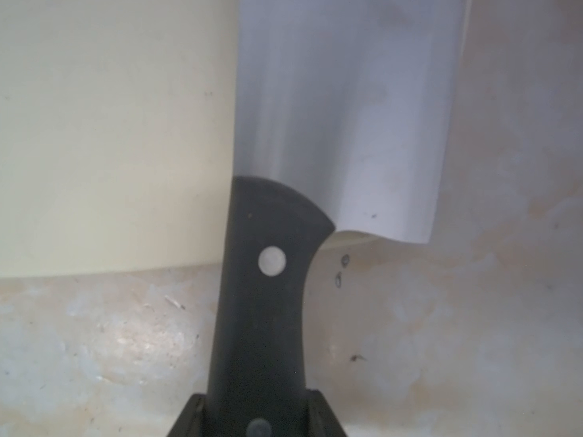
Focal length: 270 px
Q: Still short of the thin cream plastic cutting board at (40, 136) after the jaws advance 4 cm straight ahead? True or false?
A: False
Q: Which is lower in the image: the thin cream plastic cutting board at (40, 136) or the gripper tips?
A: The gripper tips
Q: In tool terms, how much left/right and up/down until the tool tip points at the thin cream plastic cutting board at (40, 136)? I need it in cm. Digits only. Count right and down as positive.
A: (-7.1, -7.7)
